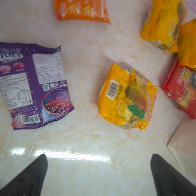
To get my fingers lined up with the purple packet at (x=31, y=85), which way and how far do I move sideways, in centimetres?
13.3 cm left.
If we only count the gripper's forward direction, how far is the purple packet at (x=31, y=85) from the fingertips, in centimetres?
About 14.8 cm.
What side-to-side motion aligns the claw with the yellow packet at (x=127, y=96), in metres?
Around 0.077 m right.
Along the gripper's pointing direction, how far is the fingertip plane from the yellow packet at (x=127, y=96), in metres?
0.191 m or so.
